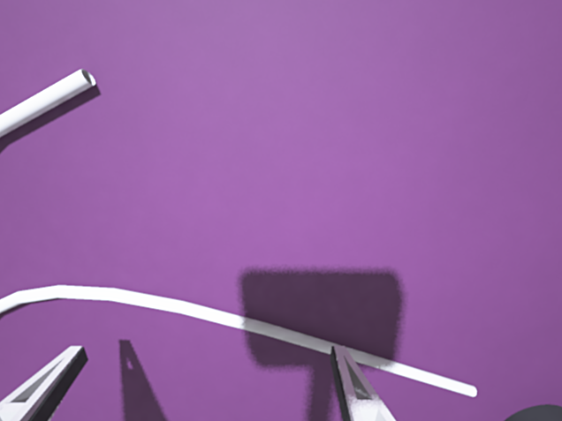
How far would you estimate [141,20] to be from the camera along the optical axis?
9.2cm

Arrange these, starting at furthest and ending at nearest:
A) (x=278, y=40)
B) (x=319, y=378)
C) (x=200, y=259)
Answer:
(x=319, y=378) → (x=200, y=259) → (x=278, y=40)

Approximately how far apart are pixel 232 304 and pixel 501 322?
0.135m

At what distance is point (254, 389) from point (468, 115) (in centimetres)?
16.7

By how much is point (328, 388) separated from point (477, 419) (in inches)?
3.84

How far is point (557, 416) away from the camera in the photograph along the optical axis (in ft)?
0.532

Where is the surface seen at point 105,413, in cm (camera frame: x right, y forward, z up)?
(-10.0, 16.3, -11.6)

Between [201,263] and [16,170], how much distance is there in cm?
7.8

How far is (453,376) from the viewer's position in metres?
0.158

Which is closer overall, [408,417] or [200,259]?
[200,259]

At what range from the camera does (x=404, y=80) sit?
0.100 metres

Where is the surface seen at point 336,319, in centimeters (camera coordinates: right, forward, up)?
(2.7, 14.1, -5.4)

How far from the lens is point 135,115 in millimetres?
102

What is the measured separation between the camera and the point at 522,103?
0.341 ft

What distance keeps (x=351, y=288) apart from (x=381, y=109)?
7.9cm

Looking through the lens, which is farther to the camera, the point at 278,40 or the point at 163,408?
the point at 163,408

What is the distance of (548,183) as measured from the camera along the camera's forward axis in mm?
116

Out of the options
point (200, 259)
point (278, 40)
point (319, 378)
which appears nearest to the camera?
point (278, 40)

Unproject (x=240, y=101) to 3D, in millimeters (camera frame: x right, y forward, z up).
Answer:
(-14, 101, 39)

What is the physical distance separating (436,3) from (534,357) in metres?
0.181

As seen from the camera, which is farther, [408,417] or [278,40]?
[408,417]

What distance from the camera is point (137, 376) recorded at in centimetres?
15.2

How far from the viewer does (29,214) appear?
4.56 inches
